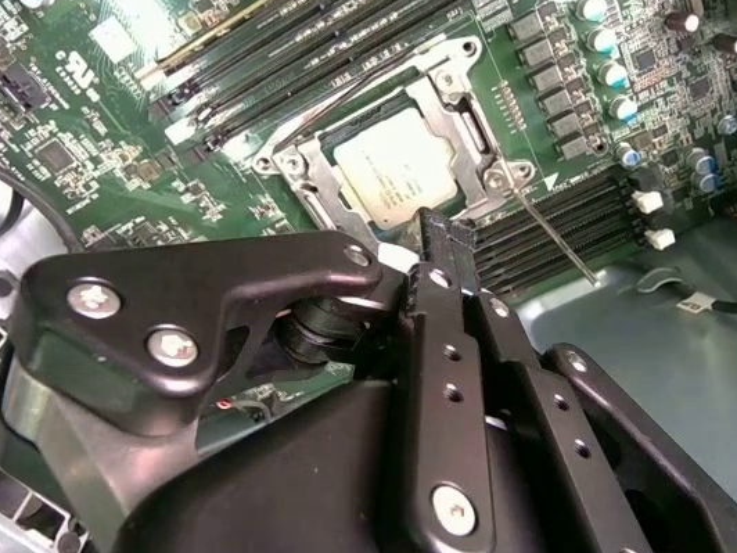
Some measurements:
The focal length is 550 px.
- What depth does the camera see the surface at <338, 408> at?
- ~0.080 m
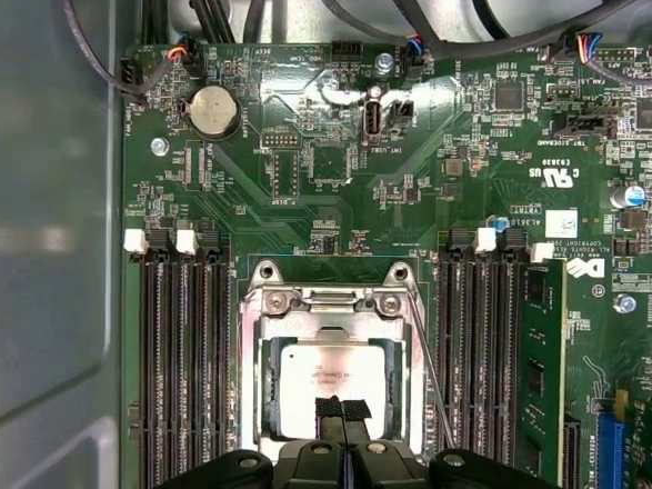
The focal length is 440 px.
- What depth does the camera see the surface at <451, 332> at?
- ~0.182 m
